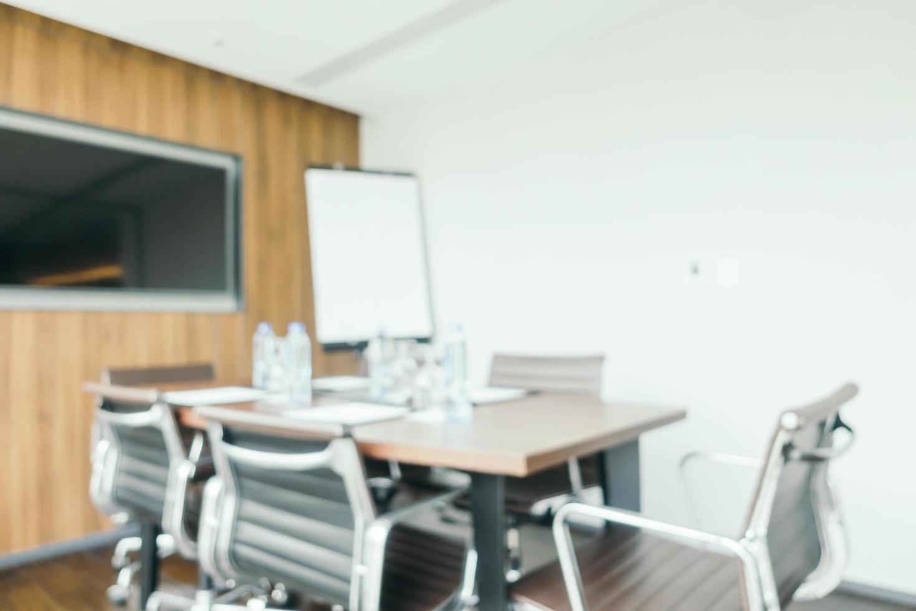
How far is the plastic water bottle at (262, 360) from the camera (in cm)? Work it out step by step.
Edges: (264, 321), (262, 390)
Real span: about 31.6 cm
Apparent span = sqrt((264 - 262)^2 + (390 - 321)^2) = 69 px
Focal length: about 620 px
Distance = focal length * real span / apparent span = 620 * 31.6 / 69 = 283.9 cm
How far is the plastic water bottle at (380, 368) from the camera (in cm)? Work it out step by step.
Edges: (380, 328), (380, 400)
Real span: about 29.0 cm
Apparent span = 400 - 328 = 72 px
Distance = focal length * real span / apparent span = 620 * 29.0 / 72 = 249.7 cm
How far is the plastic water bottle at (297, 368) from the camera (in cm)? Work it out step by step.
Edges: (296, 321), (299, 405)
Real span: about 32.0 cm
Apparent span = sqrt((299 - 296)^2 + (405 - 321)^2) = 84 px
Distance = focal length * real span / apparent span = 620 * 32.0 / 84 = 236.2 cm
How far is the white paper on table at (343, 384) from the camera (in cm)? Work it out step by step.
Edges: (311, 384), (369, 384)
Real span: about 27.1 cm
Apparent span = 369 - 311 = 58 px
Distance = focal length * real span / apparent span = 620 * 27.1 / 58 = 289.7 cm
